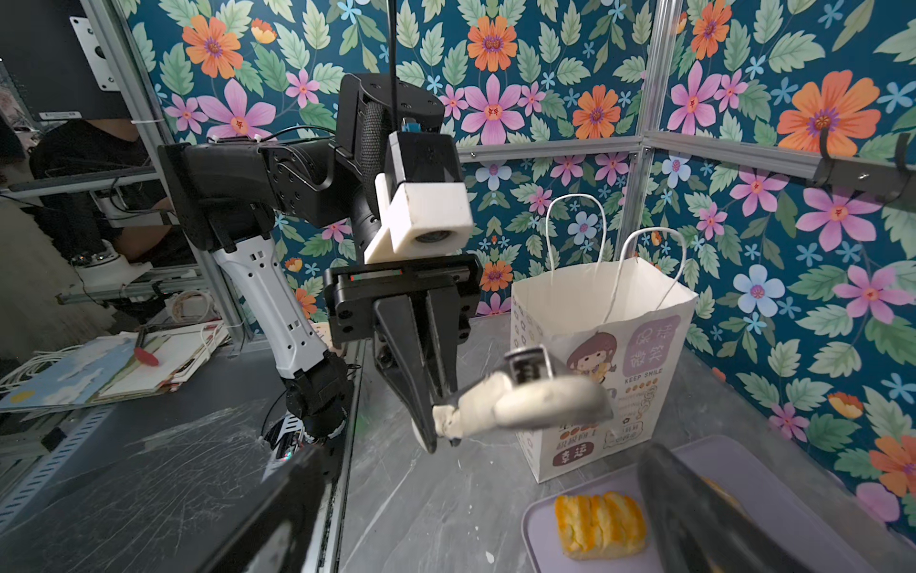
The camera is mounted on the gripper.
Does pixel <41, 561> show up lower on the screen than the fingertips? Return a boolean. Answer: true
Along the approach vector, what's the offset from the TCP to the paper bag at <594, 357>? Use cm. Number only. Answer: 24.6
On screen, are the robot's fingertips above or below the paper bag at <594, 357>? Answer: below
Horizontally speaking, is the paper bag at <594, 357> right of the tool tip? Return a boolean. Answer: true
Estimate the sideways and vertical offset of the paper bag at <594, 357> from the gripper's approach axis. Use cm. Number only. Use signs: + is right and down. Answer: (14.5, 17.2)
